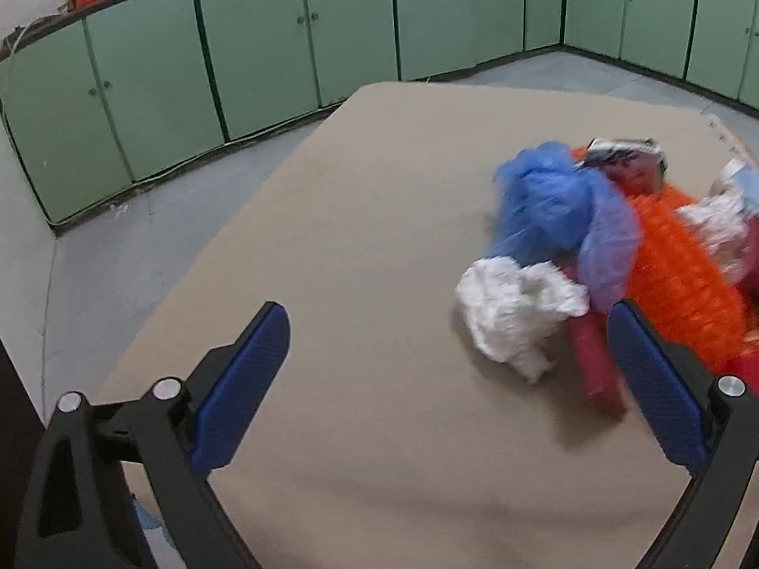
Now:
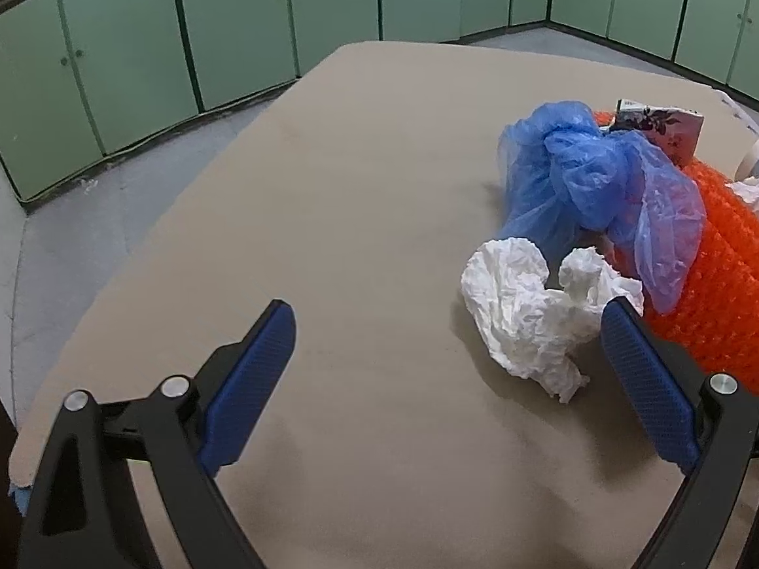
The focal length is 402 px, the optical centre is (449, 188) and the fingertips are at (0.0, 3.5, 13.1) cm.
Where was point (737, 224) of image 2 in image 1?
[672, 242]
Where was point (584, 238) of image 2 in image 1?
[554, 255]
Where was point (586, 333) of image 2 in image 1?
[546, 327]
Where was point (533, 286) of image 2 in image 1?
[512, 292]
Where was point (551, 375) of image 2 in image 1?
[520, 359]
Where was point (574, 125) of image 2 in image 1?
[545, 167]
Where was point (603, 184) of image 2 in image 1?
[565, 213]
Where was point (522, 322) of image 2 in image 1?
[498, 318]
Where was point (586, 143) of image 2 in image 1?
[554, 181]
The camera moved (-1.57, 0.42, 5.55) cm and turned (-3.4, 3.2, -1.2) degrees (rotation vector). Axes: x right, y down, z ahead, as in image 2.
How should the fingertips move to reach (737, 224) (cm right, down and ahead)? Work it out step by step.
Match in image 1: (672, 242)
Lens distortion: too large to triangulate
Depth by eye ≈ 13.6 cm
Right of the camera ≈ 12.0 cm
Down from the camera ≈ 1.5 cm
Offset = (right, down, depth) - fingertips = (12.0, 1.5, 13.6) - (0.0, 3.5, 13.1) = (12.0, -2.0, 0.5) cm
If I closed now, would that point be between the fingertips? no
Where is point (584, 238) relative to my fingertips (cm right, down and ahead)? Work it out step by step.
Match in image 1: (554, 255)
Lens distortion: small
With the camera's turn undone = (554, 255) rotated by (3.4, -3.2, 1.2) degrees = (528, 232)
Parallax in x = 528 - 584 = -56 px
Pixels from centre = 528 - 449 = 79 px
Depth = (focal length · move right - pixels from centre · move ahead) / parallax = (402 · (-1.57) - 79 · 5.55) / (-56) = (-631.14 - 438.45) / (-56) = -1069.59 / (-56) = 19.1 cm
Right of the camera ≈ 6.7 cm
Down from the camera ≈ 2.5 cm
Offset = (right, down, depth) - fingertips = (6.7, 2.5, 19.1) - (0.0, 3.5, 13.1) = (6.7, -1.0, 6.0) cm
If I closed now, would that point be between the fingertips? no
